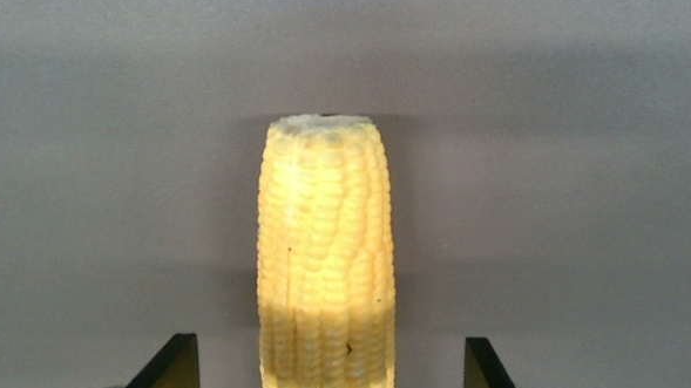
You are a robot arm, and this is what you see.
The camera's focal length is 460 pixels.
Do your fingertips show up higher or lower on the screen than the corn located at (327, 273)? lower
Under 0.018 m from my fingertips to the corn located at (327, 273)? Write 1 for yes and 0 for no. 0
